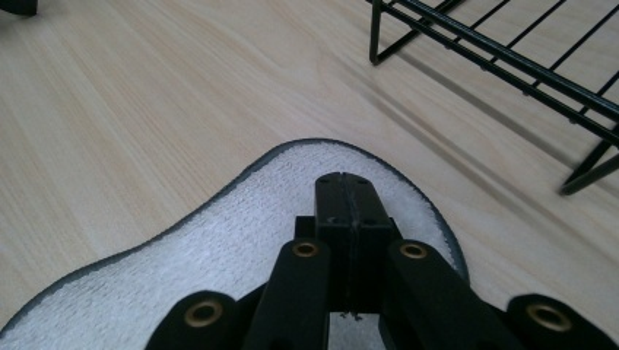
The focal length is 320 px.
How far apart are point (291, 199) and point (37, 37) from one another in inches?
7.96

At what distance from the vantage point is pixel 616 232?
123mm

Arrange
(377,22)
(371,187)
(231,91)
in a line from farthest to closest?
(231,91) → (377,22) → (371,187)

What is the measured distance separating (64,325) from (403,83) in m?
0.182

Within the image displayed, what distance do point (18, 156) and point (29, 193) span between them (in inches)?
0.99

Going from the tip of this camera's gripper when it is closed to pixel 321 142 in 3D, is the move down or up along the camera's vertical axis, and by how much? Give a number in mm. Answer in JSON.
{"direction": "up", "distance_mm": 22}

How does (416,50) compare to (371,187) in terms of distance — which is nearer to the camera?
(371,187)

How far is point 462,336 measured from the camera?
4.7 centimetres

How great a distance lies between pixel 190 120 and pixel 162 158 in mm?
24

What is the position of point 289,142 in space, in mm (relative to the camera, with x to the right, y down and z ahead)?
(-9, -16, 152)

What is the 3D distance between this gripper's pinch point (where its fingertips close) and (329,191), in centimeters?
2.0

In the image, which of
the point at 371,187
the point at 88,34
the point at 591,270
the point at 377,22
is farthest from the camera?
the point at 88,34

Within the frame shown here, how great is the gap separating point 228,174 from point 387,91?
0.294ft

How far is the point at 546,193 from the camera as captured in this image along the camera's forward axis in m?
0.132

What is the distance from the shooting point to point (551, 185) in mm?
133

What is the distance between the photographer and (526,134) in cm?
14.5

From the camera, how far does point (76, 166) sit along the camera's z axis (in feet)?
0.504

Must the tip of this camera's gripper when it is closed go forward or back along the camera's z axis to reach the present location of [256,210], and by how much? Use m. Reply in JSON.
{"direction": "forward", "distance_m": 0.025}

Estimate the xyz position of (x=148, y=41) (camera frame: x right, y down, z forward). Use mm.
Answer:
(-98, -81, 191)

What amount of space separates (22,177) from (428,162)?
0.193 meters

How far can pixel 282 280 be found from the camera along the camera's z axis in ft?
0.198

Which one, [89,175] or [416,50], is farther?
[416,50]

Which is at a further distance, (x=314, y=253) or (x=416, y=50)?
(x=416, y=50)

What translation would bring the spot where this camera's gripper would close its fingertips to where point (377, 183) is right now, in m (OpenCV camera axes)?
(0.021, -0.003, 0.027)

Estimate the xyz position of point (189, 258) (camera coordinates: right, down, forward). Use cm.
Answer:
(-4.9, 3.4, 12.9)

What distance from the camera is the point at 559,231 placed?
12.5 centimetres

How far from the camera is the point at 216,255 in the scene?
129 mm
